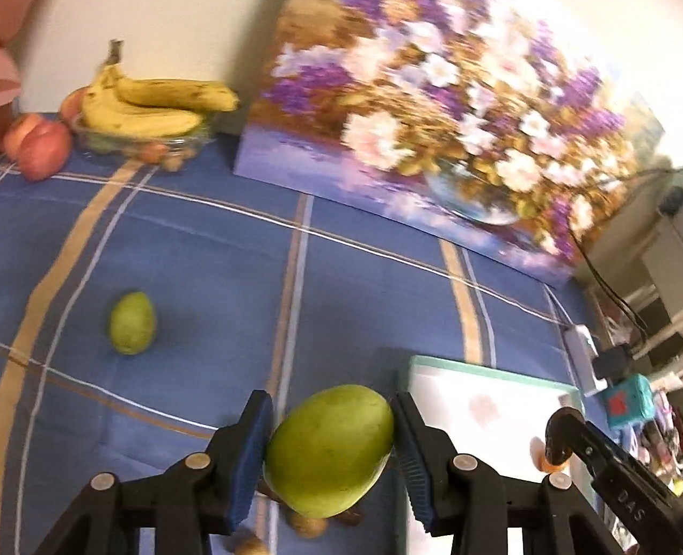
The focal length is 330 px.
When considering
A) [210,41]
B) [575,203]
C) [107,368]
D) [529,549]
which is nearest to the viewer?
[529,549]

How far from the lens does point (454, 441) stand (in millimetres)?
272

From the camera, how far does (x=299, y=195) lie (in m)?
0.400

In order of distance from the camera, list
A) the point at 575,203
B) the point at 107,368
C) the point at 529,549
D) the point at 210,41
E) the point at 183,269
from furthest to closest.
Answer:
the point at 575,203
the point at 210,41
the point at 183,269
the point at 107,368
the point at 529,549

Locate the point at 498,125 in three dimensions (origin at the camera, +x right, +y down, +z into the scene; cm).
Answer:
(19.7, -19.5, 35.0)

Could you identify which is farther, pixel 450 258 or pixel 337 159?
pixel 450 258

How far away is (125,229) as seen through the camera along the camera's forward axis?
0.277m

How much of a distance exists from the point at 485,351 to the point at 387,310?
131 millimetres

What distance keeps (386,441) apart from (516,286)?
0.462m

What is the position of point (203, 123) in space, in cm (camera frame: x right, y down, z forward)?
(-16.2, -18.9, 34.1)

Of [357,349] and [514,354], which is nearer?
[357,349]

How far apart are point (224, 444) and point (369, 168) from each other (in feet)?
1.203

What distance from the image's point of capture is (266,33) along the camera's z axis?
12.94 inches

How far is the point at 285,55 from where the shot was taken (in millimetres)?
295

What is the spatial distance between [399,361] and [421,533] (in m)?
0.163

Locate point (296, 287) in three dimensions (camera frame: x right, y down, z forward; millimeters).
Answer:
(-43, 9, 311)

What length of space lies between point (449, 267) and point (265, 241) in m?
0.240

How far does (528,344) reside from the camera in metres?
0.400

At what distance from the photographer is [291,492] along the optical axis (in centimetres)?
8.2

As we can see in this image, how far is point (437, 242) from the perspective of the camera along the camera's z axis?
44.9 cm

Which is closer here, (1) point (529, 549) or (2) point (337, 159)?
(1) point (529, 549)

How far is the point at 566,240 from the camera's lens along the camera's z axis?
0.462m

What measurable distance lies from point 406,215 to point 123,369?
0.373 m
